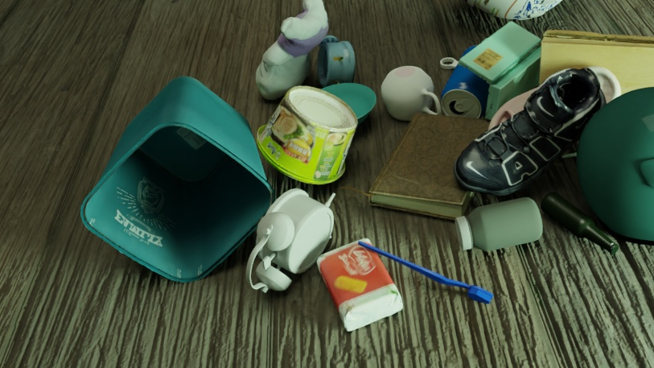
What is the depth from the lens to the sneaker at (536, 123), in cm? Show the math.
Edges: (468, 190), (606, 69)
Physical span across the line of sight ≈ 25.3 cm
Span in pixels = sqrt((606 - 468)^2 + (190 - 69)^2) = 184 px
Focal length ≈ 740 px
Distance = focal length * physical span / span in pixels = 740 * 25.3 / 184 = 101.8 cm
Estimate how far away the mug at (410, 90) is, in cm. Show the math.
Edges: (380, 96), (437, 96)
Physical span across the line of sight ≈ 9.7 cm
Span in pixels = 437 - 380 = 57 px
Distance = focal length * physical span / span in pixels = 740 * 9.7 / 57 = 125.9 cm
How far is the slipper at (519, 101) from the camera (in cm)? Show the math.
Edges: (492, 117), (621, 87)
Physical span across the line of sight ≈ 20.4 cm
Span in pixels = sqrt((621 - 492)^2 + (117 - 87)^2) = 132 px
Distance = focal length * physical span / span in pixels = 740 * 20.4 / 132 = 114.4 cm
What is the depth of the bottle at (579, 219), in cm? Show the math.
Edges: (543, 198), (616, 252)
Physical span across the line of sight ≈ 12.2 cm
Span in pixels = sqrt((616 - 543)^2 + (252 - 198)^2) = 91 px
Distance = focal length * physical span / span in pixels = 740 * 12.2 / 91 = 99.2 cm
